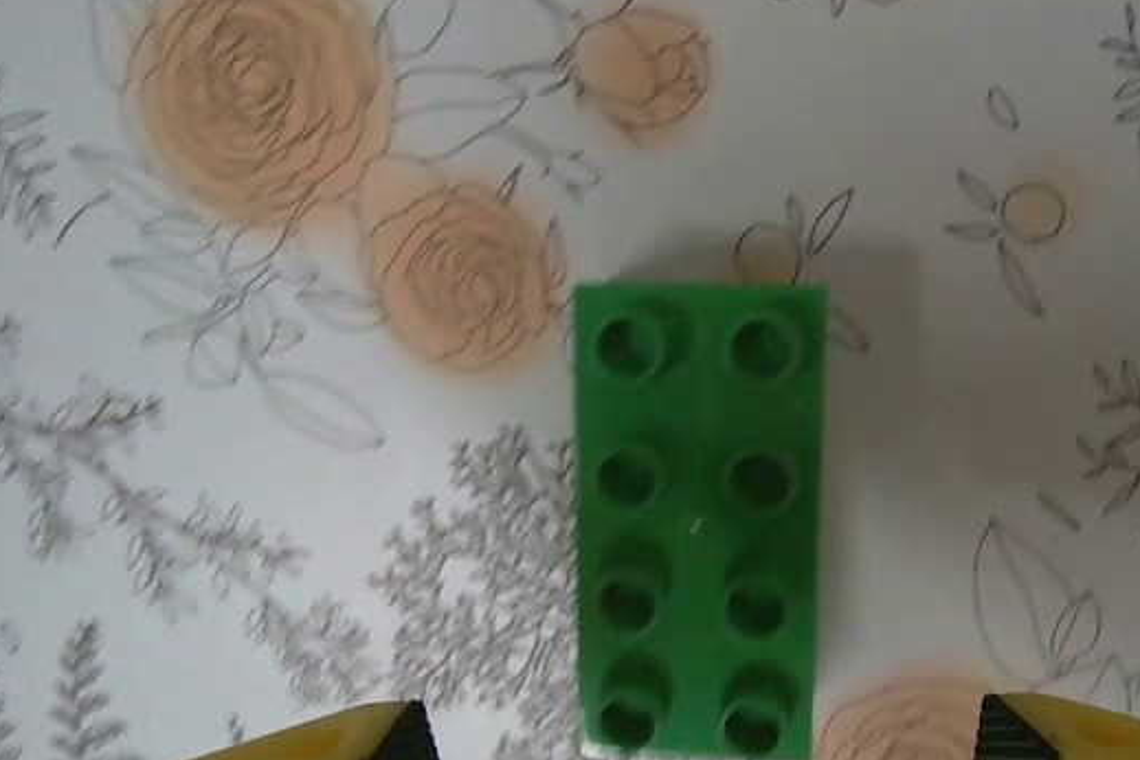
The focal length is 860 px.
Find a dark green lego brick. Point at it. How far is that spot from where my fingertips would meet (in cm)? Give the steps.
Where the fingertips would meet: pixel (707, 738), depth ≈ 9.3 cm
Dark green lego brick: pixel (701, 519), depth ≈ 10.7 cm
Forward = object depth - fingertip depth = 10.7 - 9.3 = 1.4 cm
Right of the fingertips ≈ 0.0 cm
Down from the fingertips ≈ -2.2 cm
Total distance = sqrt(forward^2 + right^2 + down^2) = sqrt(1.4^2 + 0.0^2 + (-2.2)^2) = 2.6 cm
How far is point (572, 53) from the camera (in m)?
0.12
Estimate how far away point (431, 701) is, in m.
0.14
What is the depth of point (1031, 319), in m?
0.12
